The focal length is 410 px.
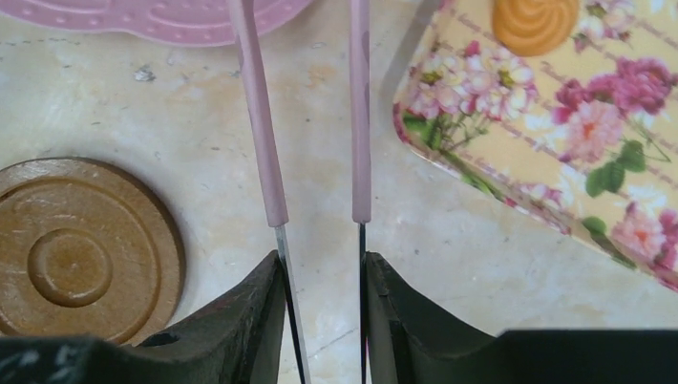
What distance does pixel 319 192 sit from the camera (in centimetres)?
21.4

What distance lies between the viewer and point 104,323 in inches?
8.11

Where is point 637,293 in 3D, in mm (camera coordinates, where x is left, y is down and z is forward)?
(-174, 59, 237)

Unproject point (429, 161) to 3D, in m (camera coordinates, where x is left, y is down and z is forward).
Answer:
(-0.047, -0.016, 0.217)

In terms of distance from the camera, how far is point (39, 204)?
19.6 cm

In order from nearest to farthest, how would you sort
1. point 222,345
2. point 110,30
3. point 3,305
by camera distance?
point 222,345
point 110,30
point 3,305

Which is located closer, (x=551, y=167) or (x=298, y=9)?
(x=298, y=9)

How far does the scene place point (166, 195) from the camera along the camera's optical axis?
208 millimetres

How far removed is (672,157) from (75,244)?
0.315m

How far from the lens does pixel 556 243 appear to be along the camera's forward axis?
229 millimetres

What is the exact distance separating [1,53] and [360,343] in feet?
0.752

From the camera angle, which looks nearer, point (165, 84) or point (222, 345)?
point (222, 345)

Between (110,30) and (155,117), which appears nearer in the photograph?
(110,30)

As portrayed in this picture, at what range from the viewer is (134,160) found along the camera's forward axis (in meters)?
0.205

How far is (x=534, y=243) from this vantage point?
0.747ft

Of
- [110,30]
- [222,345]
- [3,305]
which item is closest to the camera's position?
[222,345]

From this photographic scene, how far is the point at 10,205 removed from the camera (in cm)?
19.4

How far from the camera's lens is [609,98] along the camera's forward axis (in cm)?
21.5

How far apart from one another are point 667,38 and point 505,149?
10.0cm

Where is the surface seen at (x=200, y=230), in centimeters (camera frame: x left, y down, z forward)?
(7.2, 2.0, 21.2)

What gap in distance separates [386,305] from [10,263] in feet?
0.660

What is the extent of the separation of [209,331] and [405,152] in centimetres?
15.7

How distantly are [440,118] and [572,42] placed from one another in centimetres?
7.7
